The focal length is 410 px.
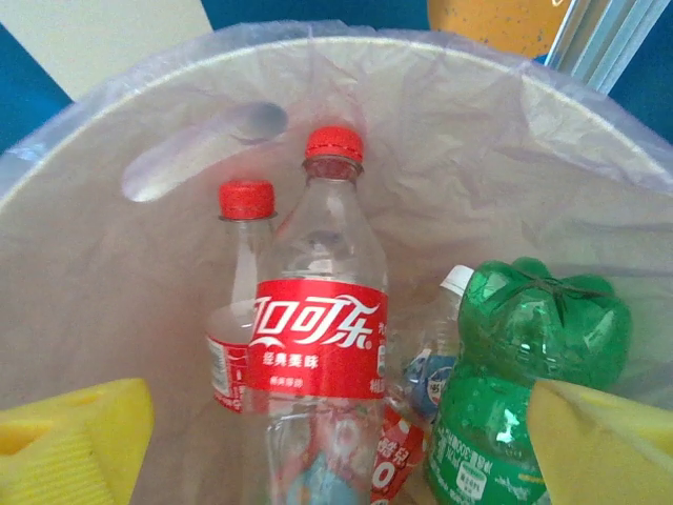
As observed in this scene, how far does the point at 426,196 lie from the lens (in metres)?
0.242

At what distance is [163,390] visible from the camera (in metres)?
0.263

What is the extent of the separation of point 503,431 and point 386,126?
146 mm

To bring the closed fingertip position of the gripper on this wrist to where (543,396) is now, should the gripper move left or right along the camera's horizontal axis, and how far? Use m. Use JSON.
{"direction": "right", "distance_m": 0.043}

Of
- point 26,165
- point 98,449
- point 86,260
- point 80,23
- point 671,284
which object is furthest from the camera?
point 80,23

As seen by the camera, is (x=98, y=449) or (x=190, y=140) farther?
(x=190, y=140)

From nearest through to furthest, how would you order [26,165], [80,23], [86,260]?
[26,165] → [86,260] → [80,23]

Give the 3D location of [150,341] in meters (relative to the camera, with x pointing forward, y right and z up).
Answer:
(0.249, -0.111, -0.054)

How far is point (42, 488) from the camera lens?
6.2cm

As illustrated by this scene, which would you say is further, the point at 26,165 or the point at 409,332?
the point at 409,332

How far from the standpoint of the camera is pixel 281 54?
17.7cm

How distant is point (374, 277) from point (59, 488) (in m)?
0.140

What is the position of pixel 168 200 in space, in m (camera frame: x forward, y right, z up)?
(0.220, -0.088, 0.028)

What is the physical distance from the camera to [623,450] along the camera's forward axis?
0.065 meters

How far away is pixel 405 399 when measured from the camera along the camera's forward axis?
248 mm

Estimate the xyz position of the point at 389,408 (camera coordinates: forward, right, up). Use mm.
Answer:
(213, 28, -80)

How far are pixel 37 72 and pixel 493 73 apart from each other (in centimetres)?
30.4

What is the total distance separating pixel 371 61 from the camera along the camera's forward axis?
0.177m

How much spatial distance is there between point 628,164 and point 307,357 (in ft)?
0.439

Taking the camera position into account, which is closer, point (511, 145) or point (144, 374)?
point (511, 145)

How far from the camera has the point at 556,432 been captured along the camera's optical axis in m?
0.083

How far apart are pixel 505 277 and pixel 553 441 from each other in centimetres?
9.1

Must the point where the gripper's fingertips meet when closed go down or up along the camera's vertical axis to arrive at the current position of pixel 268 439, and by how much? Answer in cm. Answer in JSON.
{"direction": "down", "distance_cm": 4.1}

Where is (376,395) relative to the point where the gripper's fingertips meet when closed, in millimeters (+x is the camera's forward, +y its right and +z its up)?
(80, 17, -26)

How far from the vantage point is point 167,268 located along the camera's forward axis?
0.246 meters

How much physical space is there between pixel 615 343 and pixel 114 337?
0.759ft

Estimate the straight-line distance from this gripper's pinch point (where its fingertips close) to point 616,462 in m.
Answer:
0.052
